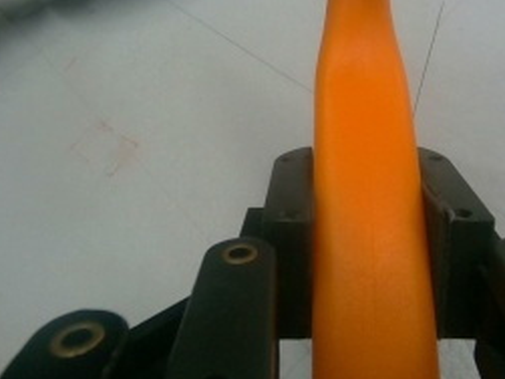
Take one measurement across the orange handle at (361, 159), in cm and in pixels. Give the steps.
Physical size ≈ 2.1 cm
Opposite edges: (317, 161), (415, 158)
Apparent size = √((415 - 317)² + (161 - 158)²) = 98 px
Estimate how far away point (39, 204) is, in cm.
24.2
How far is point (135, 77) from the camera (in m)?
0.282
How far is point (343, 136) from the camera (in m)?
0.092
